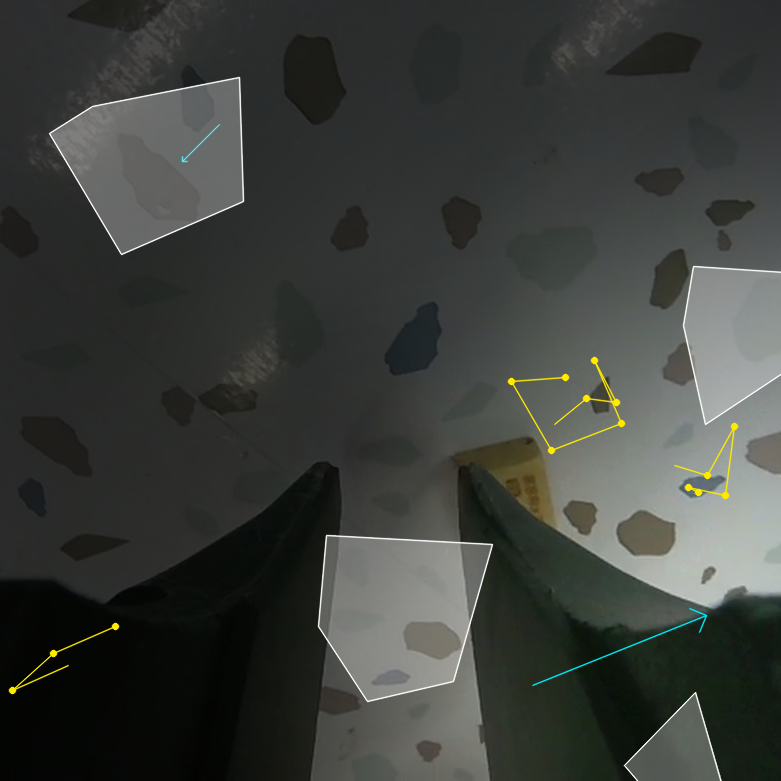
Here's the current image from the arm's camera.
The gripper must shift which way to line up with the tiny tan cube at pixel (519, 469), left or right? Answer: right
